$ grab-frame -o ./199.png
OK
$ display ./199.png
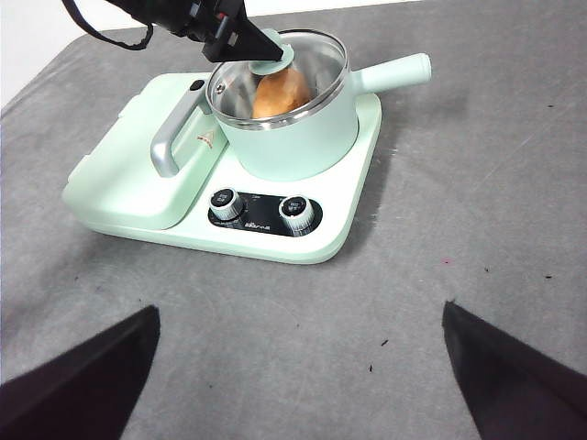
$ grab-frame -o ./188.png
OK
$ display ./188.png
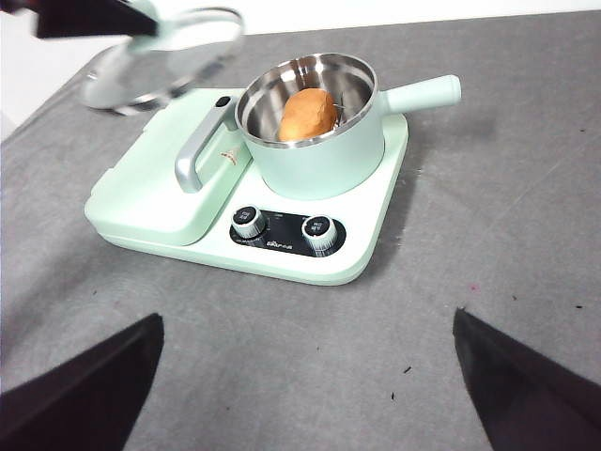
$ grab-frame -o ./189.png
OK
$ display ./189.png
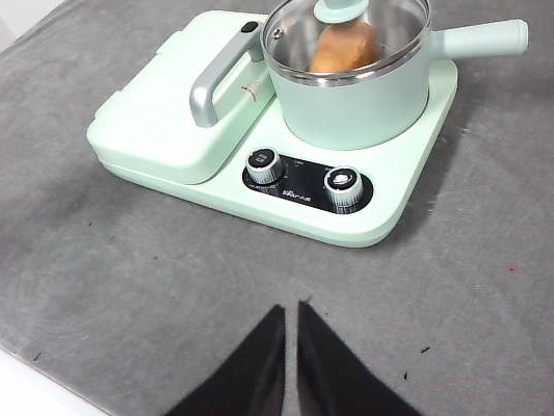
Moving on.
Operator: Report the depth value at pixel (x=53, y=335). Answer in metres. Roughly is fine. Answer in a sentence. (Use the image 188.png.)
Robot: The z-distance from the camera to pixel (x=53, y=335) is 0.51 meters.
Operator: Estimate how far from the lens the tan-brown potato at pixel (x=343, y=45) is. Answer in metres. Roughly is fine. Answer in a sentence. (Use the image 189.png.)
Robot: The distance between the lens and the tan-brown potato at pixel (x=343, y=45) is 0.42 meters.
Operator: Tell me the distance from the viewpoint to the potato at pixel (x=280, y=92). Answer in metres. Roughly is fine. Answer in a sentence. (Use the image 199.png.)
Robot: The distance between the lens and the potato at pixel (x=280, y=92) is 0.43 meters.
